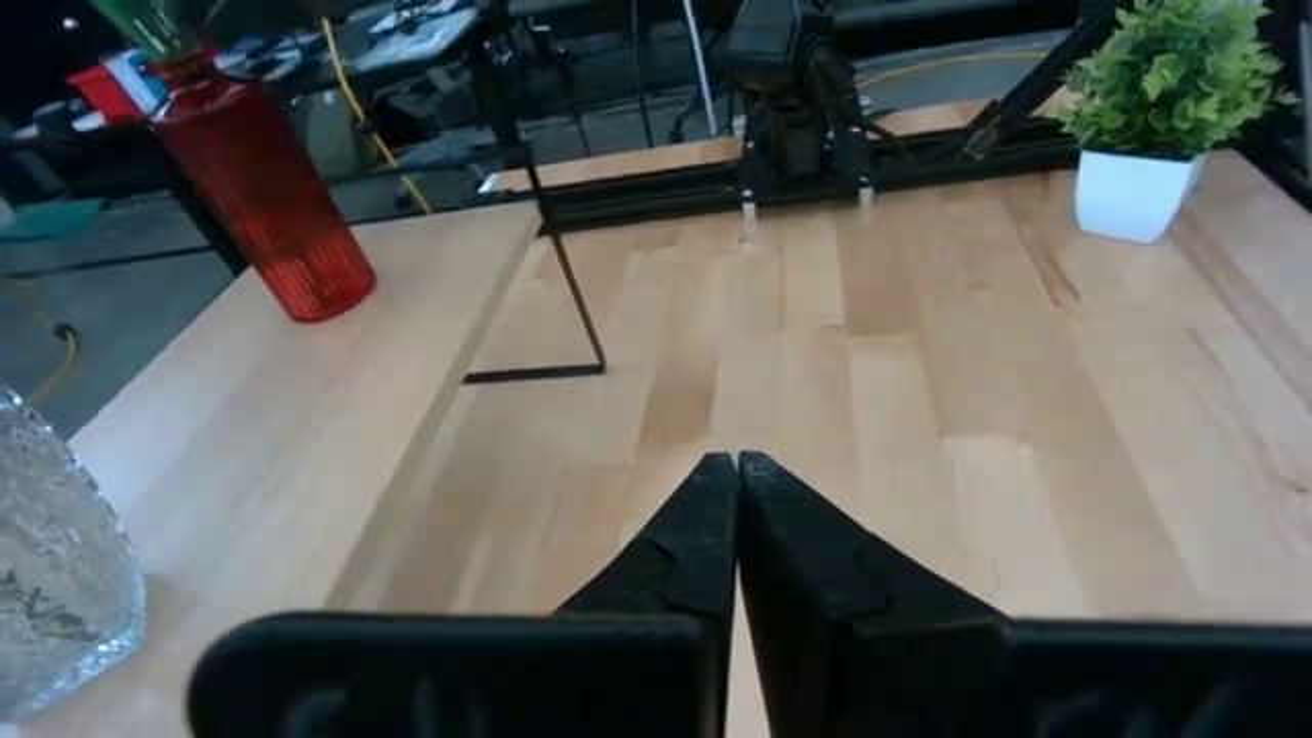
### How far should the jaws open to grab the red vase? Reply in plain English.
About 52 mm, judging by the image.

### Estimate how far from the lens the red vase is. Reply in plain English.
Roughly 295 mm.

